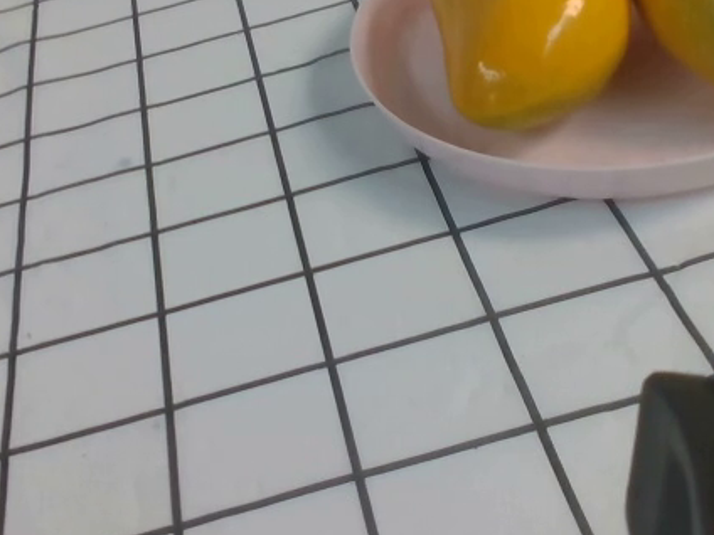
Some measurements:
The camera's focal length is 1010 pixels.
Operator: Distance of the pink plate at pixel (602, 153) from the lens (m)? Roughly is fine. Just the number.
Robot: 0.33
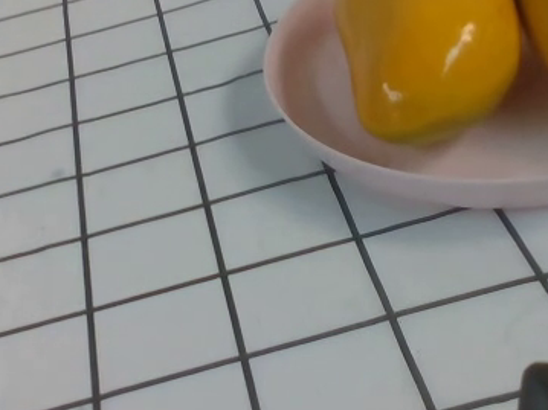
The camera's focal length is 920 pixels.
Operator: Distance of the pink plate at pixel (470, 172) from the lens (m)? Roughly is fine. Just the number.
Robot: 0.33
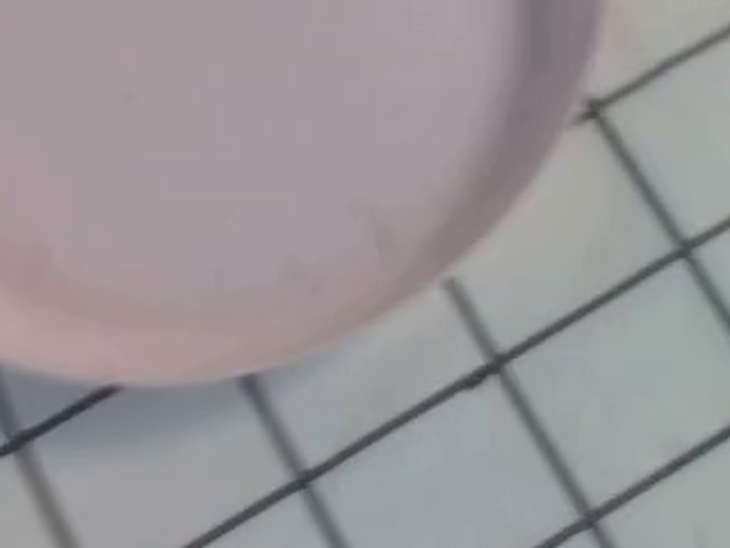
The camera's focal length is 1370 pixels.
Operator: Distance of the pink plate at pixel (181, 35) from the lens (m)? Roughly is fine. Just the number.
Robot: 0.33
